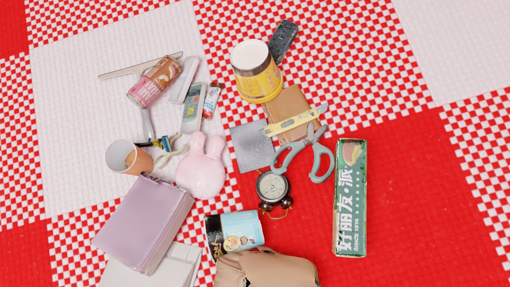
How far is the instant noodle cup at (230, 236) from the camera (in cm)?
80.9
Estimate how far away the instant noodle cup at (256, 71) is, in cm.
87.0
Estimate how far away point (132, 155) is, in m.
0.831
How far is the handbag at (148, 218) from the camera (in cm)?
82.9
